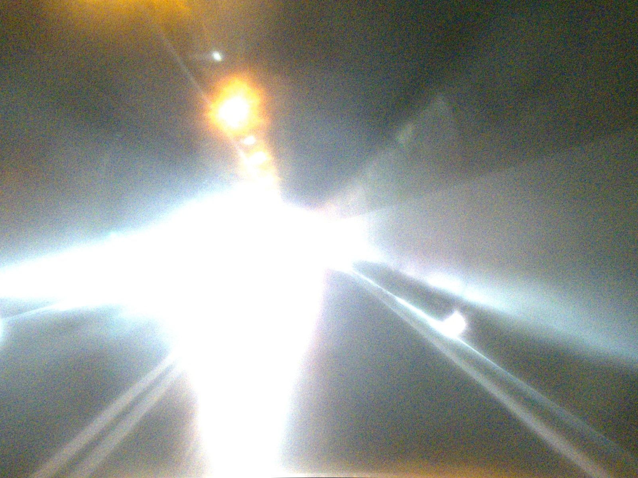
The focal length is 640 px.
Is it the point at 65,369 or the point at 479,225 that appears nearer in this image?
the point at 65,369

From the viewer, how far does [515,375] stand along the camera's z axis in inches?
280

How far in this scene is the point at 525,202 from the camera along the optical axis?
35.9 feet

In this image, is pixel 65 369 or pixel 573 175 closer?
pixel 65 369

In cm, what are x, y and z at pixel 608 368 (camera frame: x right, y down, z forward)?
(313, 134, 695)

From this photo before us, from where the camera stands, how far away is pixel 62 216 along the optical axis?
1796 centimetres

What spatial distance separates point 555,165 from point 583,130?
4.57ft

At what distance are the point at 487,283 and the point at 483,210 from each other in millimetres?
1768

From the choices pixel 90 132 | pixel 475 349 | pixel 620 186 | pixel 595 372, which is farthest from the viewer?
pixel 90 132

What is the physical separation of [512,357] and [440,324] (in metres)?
2.58

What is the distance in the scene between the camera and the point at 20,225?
49.8 feet

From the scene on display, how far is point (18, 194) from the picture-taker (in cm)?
1515

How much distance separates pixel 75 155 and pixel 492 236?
1182cm

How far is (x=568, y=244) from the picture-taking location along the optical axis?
29.7 feet

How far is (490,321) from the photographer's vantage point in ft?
35.2

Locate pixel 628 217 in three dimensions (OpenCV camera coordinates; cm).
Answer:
(357, -24, 740)

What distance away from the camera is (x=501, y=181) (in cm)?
1228

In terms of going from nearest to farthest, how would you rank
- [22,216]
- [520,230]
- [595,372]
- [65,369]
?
[65,369]
[595,372]
[520,230]
[22,216]

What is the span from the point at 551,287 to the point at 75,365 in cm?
693

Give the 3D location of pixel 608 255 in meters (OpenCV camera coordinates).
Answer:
(3.55, 0.19, 7.89)

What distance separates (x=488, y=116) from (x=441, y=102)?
106 inches

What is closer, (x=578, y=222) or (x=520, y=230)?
(x=578, y=222)

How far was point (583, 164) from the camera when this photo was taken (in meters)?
8.46
